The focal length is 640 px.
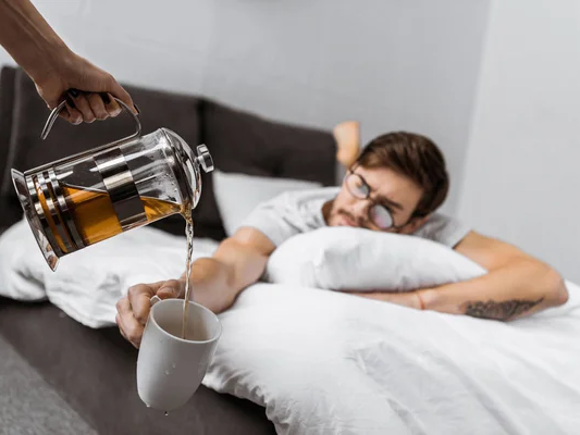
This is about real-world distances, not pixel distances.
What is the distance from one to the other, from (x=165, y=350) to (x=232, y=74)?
1.49 metres

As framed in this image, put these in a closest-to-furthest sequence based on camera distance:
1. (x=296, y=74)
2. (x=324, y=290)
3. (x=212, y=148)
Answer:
(x=324, y=290)
(x=212, y=148)
(x=296, y=74)

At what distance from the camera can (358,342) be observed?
858mm

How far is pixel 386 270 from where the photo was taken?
3.78 feet

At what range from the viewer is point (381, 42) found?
2443mm

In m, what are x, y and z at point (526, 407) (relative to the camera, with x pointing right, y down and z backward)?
(0.32, 0.26, -0.87)

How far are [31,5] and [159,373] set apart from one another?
0.41m

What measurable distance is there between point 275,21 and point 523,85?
114cm

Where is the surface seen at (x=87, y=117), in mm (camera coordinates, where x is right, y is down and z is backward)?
(-236, -116, -744)

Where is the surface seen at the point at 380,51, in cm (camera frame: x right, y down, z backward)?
(34, -63, -245)

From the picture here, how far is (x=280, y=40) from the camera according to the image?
2148 millimetres

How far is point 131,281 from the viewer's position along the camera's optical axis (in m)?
1.02

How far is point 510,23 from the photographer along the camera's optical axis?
2.72 meters

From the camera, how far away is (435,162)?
137 centimetres

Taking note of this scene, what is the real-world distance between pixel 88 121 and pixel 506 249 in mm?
1007

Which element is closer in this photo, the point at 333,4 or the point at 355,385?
the point at 355,385

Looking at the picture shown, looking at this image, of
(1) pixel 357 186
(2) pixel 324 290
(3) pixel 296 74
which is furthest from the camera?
(3) pixel 296 74

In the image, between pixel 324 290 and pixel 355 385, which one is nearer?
pixel 355 385

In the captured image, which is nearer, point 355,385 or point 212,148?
point 355,385

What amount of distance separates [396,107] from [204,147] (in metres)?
1.90

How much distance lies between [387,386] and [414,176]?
610mm

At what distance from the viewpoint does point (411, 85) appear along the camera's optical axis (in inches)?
100

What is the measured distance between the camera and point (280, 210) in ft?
4.56
